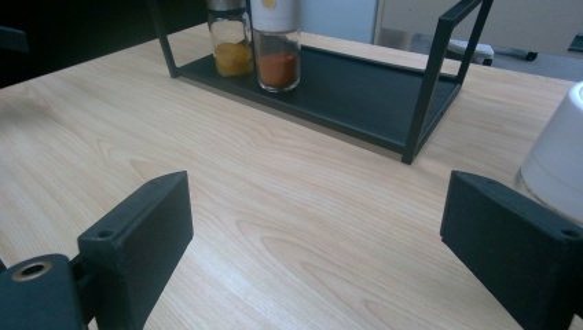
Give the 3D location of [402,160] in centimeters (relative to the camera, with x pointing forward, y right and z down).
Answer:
(30.2, 11.3, -0.6)

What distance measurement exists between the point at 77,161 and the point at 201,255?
0.20 meters

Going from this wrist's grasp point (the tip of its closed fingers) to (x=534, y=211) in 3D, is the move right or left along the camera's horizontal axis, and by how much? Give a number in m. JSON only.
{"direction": "right", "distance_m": 0.049}

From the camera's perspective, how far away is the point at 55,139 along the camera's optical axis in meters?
0.36

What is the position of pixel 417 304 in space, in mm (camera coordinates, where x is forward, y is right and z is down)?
(196, 84, 92)

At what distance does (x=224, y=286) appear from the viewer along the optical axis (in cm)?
21.1

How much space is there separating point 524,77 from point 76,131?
24.94 inches

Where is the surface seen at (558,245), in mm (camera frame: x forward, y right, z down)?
(61, 55, 16)

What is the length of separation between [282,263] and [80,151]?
27.8 cm

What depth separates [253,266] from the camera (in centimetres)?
22.1

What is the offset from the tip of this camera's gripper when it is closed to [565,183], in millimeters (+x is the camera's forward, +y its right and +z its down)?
(27, 120, 0)

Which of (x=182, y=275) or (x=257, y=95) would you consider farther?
(x=257, y=95)

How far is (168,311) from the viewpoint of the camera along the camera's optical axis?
20.1 cm

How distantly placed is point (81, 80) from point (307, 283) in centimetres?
51.6

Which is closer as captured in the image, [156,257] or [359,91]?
[156,257]

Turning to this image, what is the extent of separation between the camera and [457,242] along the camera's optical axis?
0.09 metres

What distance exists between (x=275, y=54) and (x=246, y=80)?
8.6 cm

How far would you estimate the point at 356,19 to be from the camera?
1642 millimetres

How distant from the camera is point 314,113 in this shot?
35.5 centimetres

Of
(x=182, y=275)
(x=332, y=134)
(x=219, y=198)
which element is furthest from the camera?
(x=332, y=134)

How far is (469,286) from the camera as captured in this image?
0.668 feet

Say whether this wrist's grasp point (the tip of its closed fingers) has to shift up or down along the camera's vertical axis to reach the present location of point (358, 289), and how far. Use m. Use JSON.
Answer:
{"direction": "down", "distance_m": 0.077}

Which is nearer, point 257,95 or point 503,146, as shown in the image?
point 503,146

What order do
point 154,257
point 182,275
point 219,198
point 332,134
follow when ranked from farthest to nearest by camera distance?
1. point 332,134
2. point 219,198
3. point 182,275
4. point 154,257

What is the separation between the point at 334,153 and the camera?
32.0 cm

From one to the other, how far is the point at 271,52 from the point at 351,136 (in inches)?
5.65

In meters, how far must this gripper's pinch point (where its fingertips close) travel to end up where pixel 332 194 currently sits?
0.17
